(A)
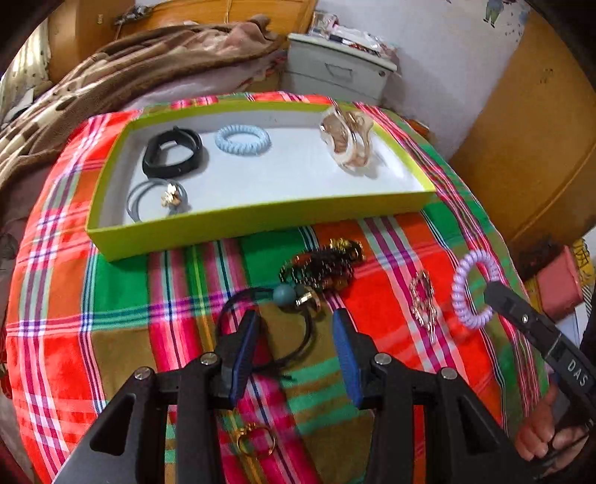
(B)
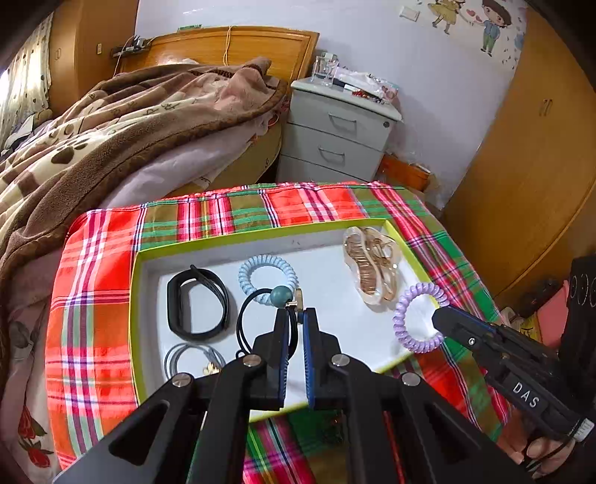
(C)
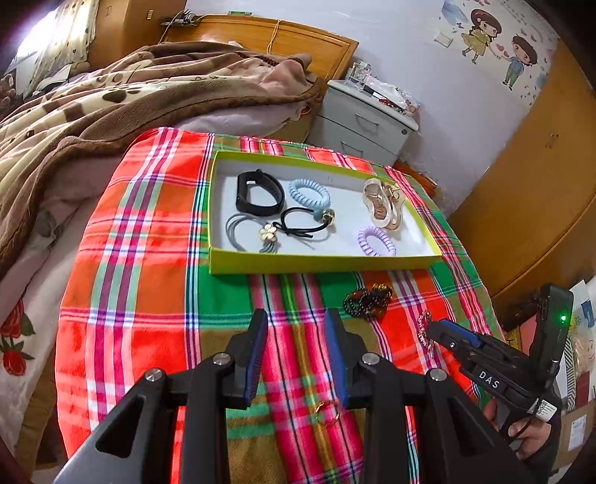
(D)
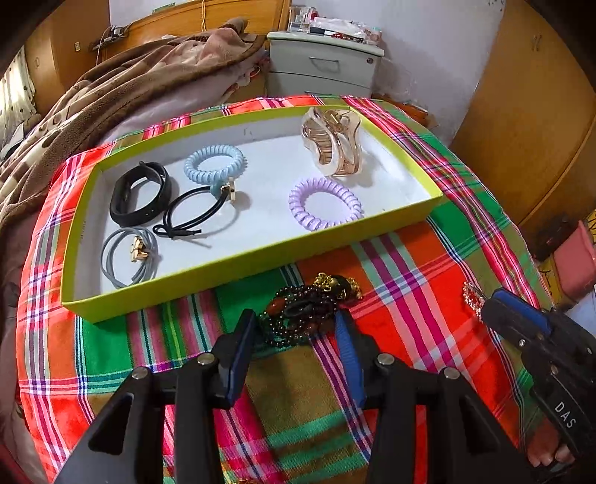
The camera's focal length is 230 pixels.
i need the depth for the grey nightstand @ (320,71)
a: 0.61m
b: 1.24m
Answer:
a
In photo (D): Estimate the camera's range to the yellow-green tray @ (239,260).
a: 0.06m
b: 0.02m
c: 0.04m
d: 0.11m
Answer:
d
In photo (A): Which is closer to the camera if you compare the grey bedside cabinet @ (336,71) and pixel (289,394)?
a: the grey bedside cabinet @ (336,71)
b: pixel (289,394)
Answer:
b
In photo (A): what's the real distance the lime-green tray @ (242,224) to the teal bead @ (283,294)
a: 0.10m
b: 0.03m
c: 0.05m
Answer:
c
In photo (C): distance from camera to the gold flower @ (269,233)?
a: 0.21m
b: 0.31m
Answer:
a
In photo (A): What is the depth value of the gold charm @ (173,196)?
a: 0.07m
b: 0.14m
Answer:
b
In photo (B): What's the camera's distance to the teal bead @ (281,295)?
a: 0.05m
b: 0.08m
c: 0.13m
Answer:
c
